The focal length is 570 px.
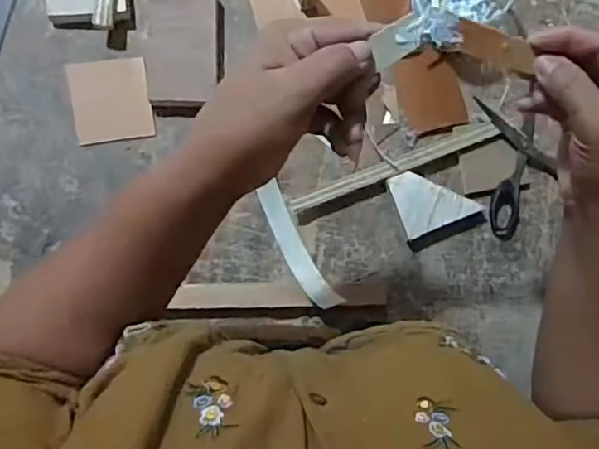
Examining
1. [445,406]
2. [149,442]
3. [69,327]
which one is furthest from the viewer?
[69,327]

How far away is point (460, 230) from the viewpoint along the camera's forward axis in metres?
0.537

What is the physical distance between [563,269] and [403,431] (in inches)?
7.01

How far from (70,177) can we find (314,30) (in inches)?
12.26

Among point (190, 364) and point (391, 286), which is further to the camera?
point (391, 286)

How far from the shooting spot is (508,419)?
302 mm

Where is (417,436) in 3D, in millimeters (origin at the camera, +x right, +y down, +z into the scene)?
(59, 106, 274)

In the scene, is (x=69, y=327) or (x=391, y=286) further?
(x=391, y=286)

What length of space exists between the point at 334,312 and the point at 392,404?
0.225 metres

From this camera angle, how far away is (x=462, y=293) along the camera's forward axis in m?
0.532

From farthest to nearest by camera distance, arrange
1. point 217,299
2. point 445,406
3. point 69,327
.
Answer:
1. point 217,299
2. point 69,327
3. point 445,406

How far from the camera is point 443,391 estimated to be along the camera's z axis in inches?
12.40

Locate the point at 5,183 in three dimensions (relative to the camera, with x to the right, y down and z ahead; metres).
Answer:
(-0.254, -0.035, 0.530)

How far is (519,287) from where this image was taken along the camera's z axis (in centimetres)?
53.1

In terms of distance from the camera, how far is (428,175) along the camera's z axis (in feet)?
1.769

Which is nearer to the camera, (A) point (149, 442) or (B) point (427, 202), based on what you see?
(A) point (149, 442)

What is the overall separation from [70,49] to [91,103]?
0.051 m

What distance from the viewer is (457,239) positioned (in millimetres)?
536

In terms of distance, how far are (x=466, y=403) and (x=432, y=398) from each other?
0.80 inches

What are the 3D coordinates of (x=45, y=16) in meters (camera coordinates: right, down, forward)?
(-0.223, -0.184, 0.543)

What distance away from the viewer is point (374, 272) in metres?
0.532

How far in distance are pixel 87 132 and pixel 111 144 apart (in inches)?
0.86

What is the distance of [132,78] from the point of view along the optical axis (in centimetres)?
53.8
